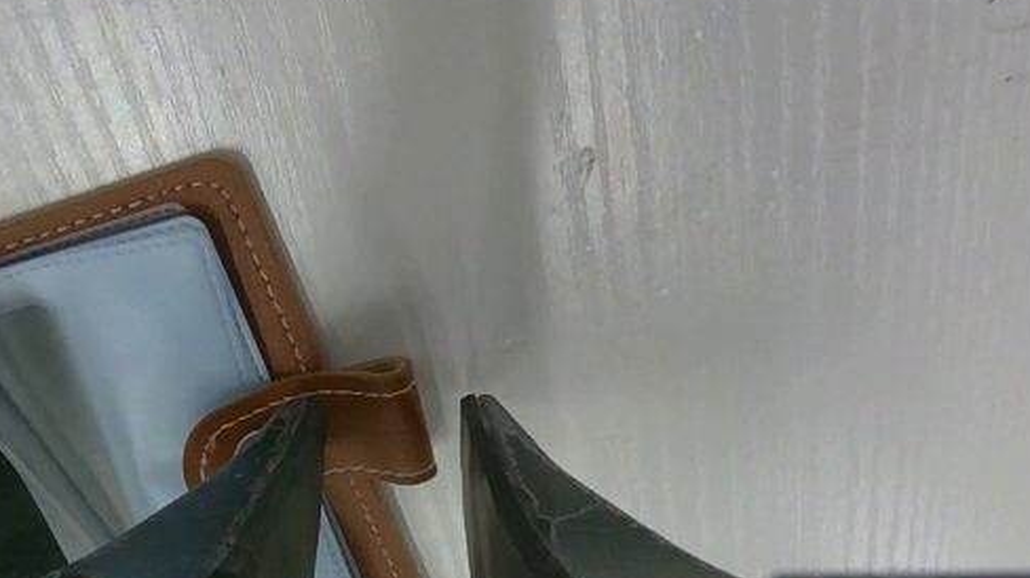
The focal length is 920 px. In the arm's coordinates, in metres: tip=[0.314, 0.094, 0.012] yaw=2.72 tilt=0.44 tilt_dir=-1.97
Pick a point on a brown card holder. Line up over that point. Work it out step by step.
Brown card holder: pixel (378, 444)
Going straight down, the gripper lands at: (386, 411)
Gap right in the image ≈ -0.002 m
Gap up in the image ≈ -0.006 m
Image right, in the arm's axes = (cos(yaw), sin(yaw)) = (cos(2.72), sin(2.72)) = (-0.912, 0.409)
Image up, in the arm's axes = (-sin(yaw), cos(yaw)) = (-0.409, -0.912)
Move = gap right × image right + gap up × image up = -0.002 × (-0.912, 0.409) + (-0.006) × (-0.409, -0.912) = (0.004, 0.005) m
Target = tip + move = (0.314, 0.094) + (0.004, 0.005) = (0.318, 0.099) m
Length of the move = √(0.004² + 0.005²) = 0.006 m
Lined up before moving (within 0.02 m)? 0.006 < 0.02, so yes
